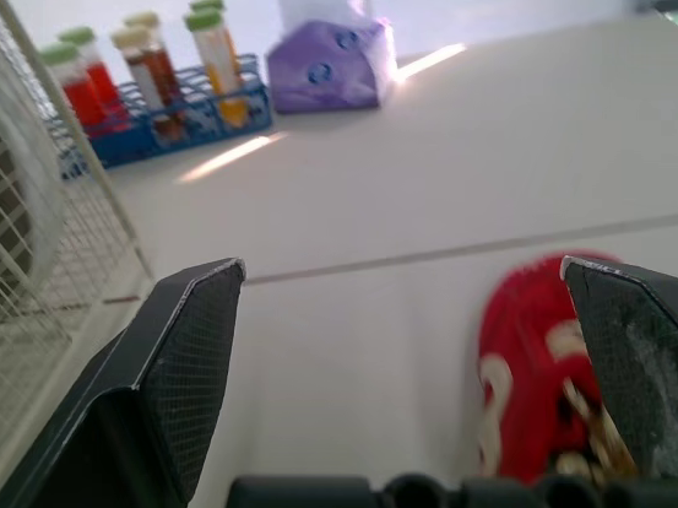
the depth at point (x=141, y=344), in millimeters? Approximately 66 millimeters.
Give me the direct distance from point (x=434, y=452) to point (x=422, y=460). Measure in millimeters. Approximately 6 millimeters.
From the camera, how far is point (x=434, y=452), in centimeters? Approximately 19.5 centimeters.
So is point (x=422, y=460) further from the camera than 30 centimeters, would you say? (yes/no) No.
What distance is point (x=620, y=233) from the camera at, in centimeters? Approximately 27.9 centimeters.
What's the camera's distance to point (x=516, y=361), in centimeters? Approximately 18.5 centimeters.
